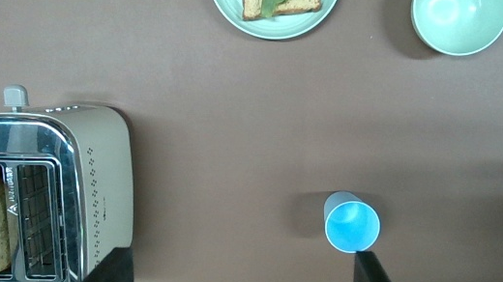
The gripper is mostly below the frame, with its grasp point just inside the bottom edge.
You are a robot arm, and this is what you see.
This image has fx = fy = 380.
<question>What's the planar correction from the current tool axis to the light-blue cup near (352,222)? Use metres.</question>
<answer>0.140 metres to the right, 0.118 metres down</answer>
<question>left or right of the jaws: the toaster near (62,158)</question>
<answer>left</answer>
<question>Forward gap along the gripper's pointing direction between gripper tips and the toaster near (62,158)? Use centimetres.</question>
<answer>approximately 26.0 centimetres</answer>
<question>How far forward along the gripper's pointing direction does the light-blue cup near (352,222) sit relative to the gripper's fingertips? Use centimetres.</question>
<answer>approximately 40.6 centimetres</answer>
